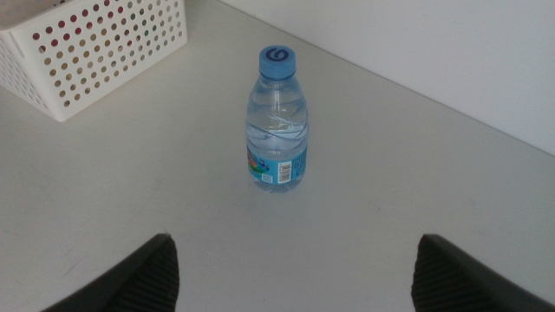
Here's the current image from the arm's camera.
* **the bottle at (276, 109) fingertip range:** 24.8 cm
